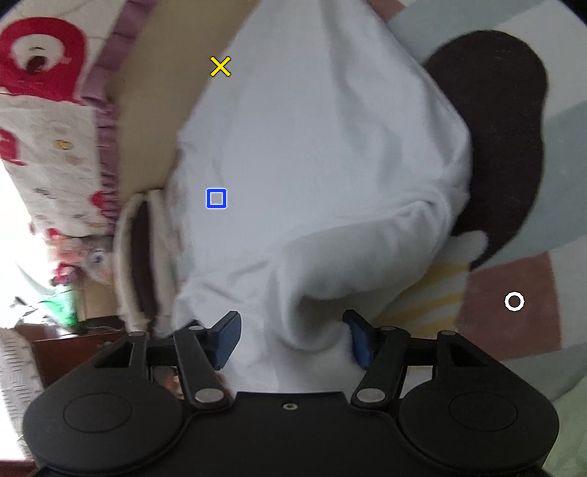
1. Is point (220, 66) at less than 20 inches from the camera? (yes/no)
Yes
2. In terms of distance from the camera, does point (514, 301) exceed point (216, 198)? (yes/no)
No
